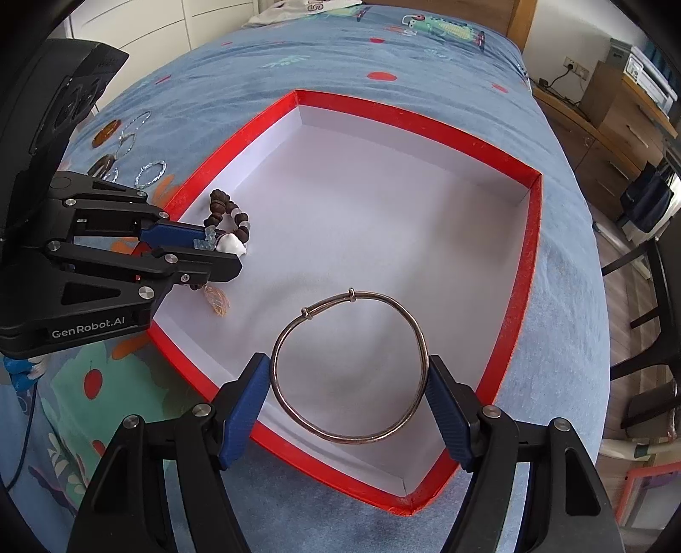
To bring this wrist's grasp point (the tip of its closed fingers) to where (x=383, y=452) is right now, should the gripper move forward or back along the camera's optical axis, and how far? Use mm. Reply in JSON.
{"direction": "back", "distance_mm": 24}

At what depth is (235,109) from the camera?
23.7 cm

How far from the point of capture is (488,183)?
0.526ft

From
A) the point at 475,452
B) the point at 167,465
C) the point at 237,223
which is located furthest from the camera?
the point at 237,223

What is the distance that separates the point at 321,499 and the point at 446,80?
545 millimetres

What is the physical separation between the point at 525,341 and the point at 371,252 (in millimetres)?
107

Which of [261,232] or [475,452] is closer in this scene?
[475,452]

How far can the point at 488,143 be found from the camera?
0.14 m

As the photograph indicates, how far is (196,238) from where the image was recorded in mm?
131

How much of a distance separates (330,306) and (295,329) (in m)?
0.02

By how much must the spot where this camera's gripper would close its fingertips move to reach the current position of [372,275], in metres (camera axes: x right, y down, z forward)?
(0.013, -0.045, 0.016)

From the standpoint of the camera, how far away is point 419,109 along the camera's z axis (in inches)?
9.15

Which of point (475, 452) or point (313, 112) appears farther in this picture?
point (313, 112)

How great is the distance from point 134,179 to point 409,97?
0.33 m

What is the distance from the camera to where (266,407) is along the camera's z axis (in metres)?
0.12

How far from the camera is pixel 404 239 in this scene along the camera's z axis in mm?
156

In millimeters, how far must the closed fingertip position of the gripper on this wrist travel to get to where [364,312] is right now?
28

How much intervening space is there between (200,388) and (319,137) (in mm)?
210

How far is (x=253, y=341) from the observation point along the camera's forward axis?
0.426 feet

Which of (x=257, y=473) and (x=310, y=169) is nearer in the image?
(x=257, y=473)

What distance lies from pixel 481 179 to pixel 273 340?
17.7cm

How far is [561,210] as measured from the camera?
0.18 meters

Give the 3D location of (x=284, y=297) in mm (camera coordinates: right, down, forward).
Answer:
(-34, 4, 140)

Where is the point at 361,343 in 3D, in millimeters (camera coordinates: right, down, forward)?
(7, 26, 129)

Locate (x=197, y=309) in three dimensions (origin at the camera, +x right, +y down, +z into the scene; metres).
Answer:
(-0.087, 0.011, 0.136)

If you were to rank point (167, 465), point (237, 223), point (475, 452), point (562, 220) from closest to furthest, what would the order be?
point (475, 452) → point (167, 465) → point (237, 223) → point (562, 220)

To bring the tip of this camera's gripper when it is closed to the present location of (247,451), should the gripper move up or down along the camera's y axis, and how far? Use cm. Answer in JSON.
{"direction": "down", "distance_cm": 3.9}
